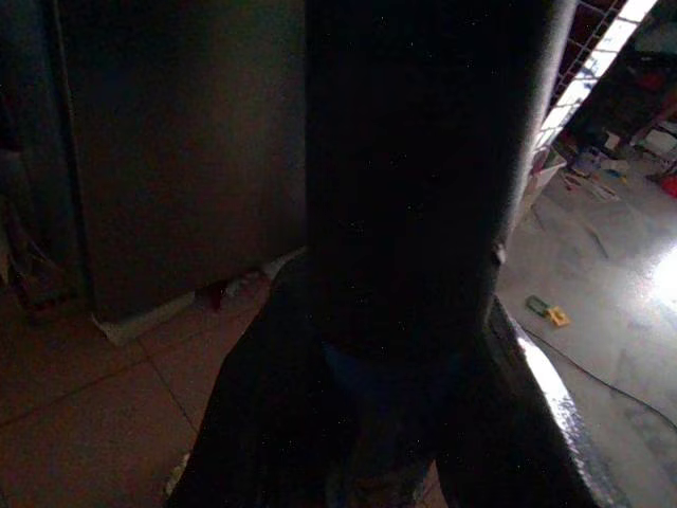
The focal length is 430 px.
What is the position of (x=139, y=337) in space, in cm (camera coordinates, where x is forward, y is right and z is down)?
(92.7, -43.4, 18.7)

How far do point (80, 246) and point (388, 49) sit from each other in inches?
30.72

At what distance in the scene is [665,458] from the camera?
3.646 feet

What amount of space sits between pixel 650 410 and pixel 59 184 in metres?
1.547

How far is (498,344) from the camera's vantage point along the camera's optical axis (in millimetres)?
65

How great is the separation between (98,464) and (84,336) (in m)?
0.271

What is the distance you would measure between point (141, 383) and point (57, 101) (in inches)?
22.08

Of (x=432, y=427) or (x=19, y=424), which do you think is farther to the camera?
(x=19, y=424)

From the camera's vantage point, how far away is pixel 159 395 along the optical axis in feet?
2.807

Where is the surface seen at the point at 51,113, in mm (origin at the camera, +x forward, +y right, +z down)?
(569, -385, -184)

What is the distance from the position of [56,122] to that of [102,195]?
0.120 meters

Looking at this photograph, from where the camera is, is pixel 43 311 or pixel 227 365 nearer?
pixel 227 365

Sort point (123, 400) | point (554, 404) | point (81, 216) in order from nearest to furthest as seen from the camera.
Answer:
point (554, 404)
point (81, 216)
point (123, 400)

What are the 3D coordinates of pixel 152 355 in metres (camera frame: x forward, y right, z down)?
(0.908, -0.396, 0.222)

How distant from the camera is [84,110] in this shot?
0.550 metres

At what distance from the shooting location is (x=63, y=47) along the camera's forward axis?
491mm

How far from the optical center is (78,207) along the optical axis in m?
0.647

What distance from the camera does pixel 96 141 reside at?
0.588m

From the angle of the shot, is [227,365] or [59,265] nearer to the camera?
[227,365]

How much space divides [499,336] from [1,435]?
95.5 centimetres

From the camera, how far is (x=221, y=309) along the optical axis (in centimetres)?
103.7

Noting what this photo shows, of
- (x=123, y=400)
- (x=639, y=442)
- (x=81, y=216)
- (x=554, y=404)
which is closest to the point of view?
(x=554, y=404)

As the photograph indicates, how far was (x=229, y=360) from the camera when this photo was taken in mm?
68
